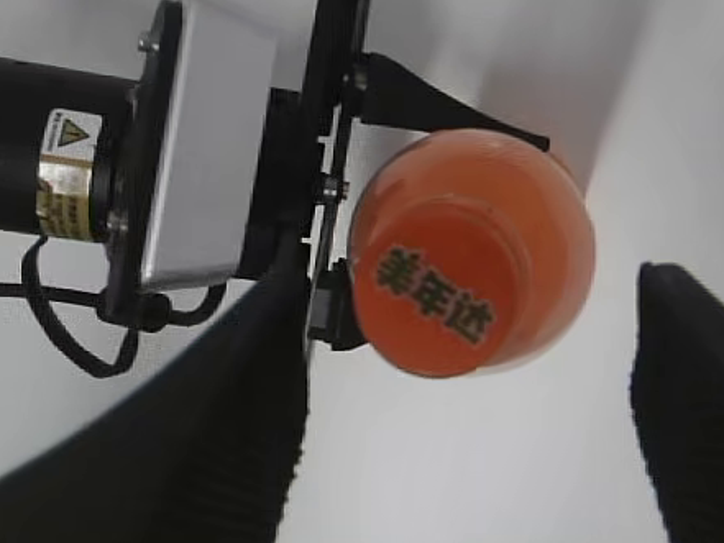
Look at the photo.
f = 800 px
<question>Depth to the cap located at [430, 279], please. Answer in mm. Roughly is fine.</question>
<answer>~138 millimeters.</answer>
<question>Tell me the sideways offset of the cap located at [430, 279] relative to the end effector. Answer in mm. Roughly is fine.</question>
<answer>Left 7 millimeters.</answer>
